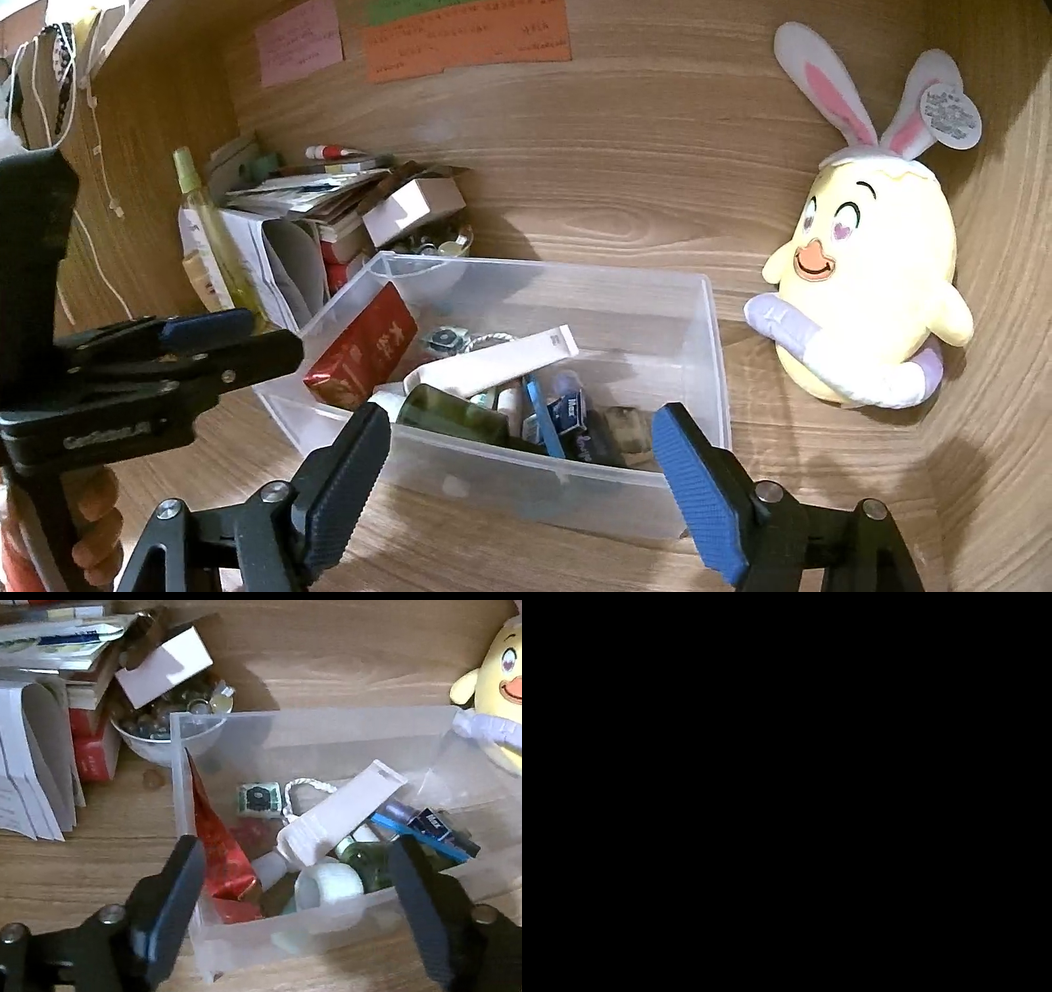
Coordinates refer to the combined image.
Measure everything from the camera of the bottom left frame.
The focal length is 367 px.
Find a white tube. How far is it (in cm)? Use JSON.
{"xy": [341, 811], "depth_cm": 26.0}
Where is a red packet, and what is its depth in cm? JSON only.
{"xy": [222, 847], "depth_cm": 19.1}
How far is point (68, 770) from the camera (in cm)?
23.4
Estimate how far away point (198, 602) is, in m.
0.308
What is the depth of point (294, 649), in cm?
36.2
